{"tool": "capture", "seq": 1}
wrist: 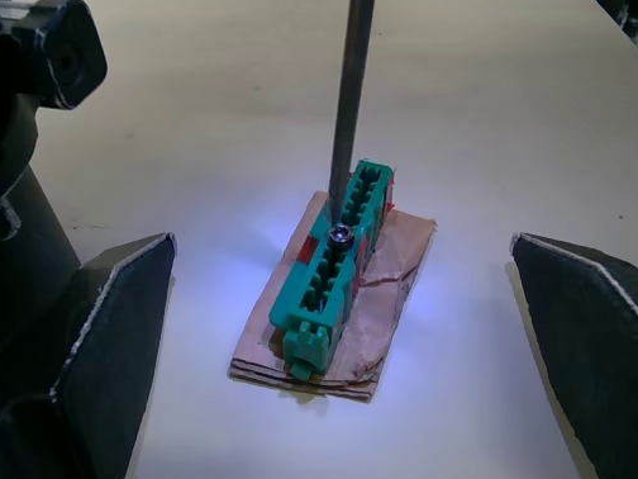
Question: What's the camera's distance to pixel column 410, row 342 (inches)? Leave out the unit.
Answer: 4

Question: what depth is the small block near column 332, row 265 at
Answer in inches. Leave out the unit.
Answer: 4

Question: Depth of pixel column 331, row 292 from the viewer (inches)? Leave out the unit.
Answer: 4

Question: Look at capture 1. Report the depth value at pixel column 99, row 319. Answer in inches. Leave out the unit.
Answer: 3

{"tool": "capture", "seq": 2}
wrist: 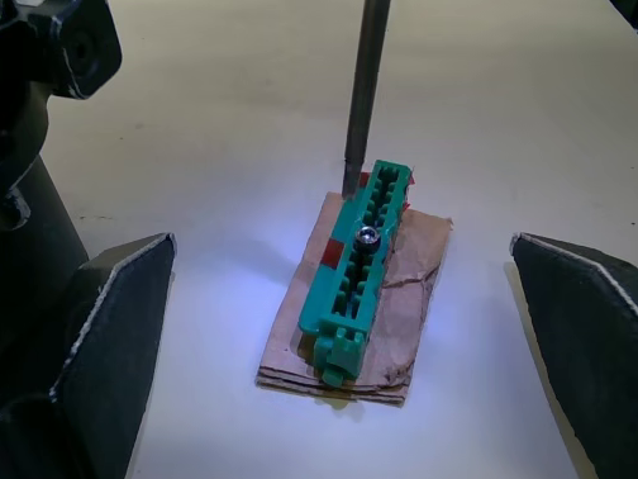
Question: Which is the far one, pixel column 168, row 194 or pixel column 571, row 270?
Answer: pixel column 168, row 194

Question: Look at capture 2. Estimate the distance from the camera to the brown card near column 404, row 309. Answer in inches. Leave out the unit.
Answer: 4

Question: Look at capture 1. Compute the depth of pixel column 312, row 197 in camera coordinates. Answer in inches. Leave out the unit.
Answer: 5

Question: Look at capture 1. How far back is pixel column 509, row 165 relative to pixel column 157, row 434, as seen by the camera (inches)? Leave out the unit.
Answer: 2

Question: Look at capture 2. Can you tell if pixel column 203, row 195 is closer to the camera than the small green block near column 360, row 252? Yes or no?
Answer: no

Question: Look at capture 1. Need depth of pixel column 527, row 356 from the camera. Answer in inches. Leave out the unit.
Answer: 4

